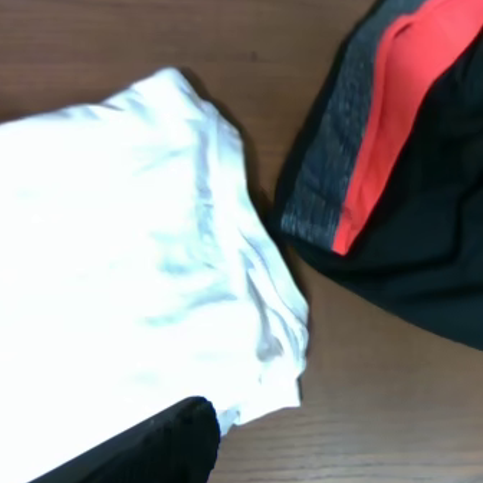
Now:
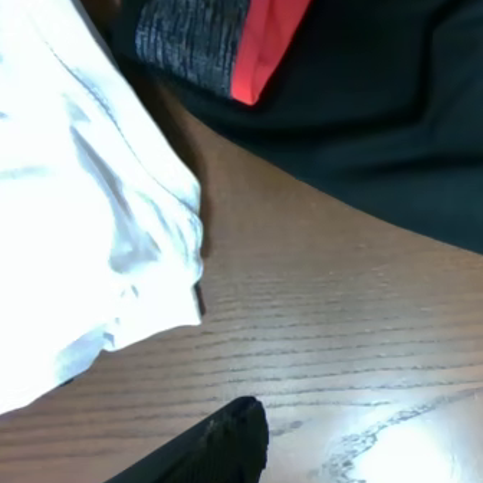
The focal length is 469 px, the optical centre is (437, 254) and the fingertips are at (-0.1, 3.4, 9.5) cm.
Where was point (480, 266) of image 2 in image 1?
out of view
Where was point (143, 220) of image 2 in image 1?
[274, 329]
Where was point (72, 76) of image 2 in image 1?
[247, 243]
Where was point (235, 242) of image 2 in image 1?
[326, 348]
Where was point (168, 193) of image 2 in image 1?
[291, 312]
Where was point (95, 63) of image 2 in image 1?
[259, 236]
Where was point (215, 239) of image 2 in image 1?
[314, 346]
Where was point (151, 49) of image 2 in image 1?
[289, 225]
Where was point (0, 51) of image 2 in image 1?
[213, 230]
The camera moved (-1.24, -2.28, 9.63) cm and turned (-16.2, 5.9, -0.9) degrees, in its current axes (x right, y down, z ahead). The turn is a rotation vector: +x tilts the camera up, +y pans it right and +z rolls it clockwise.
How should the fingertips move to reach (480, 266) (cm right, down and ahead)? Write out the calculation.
Match in image 1: out of view, so can't triangulate
Depth by eye ~ 26.7 cm
Right of the camera = (x - centre x) * depth / focal length = (480 - 437) * 26.7 / 469 = 2.4 cm
Down from the camera = (y - centre y) * depth / focal length = (266 - 254) * 26.7 / 469 = 0.7 cm
Offset = (right, down, depth) - fingertips = (2.4, 0.7, 26.7) - (-0.1, 3.4, 9.5) = (2.5, -2.7, 17.2) cm
Between the fingers? no
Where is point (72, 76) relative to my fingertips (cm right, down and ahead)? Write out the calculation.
Match in image 1: (247, 243)
Lens distortion: small
Corrected for the turn = (247, 243) rotated by (16.2, -5.9, 0.9) degrees = (178, 98)
Parallax in x = 178 - 72 = 106 px
Pixels from centre = 178 - 437 = -259 px
Depth = (focal length * move right - pixels from centre * move ahead) / parallax = (469 * (-1.24) - (-259) * 9.63) / 106 = (-581.56 - (-2494.17)) / 106 = 1912.61 / 106 = 18.0 cm
Right of the camera ~ -14.2 cm
Down from the camera ~ -6.9 cm
Offset = (right, down, depth) - fingertips = (-14.2, -6.9, 18.0) - (-0.1, 3.4, 9.5) = (-14.1, -10.3, 8.5) cm
Between the fingers? no
